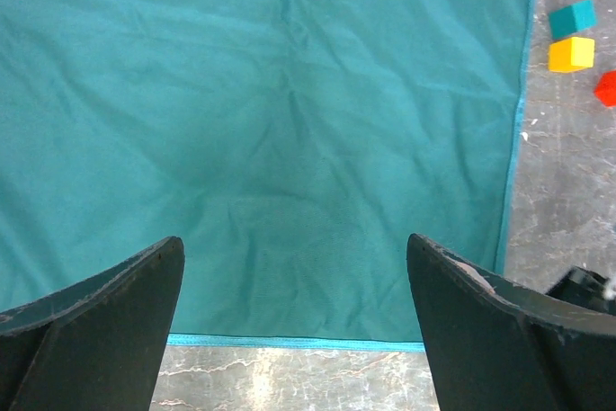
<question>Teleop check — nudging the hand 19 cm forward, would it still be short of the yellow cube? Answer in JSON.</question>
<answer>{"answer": true}</answer>
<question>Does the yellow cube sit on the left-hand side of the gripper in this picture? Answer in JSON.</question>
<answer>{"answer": false}</answer>
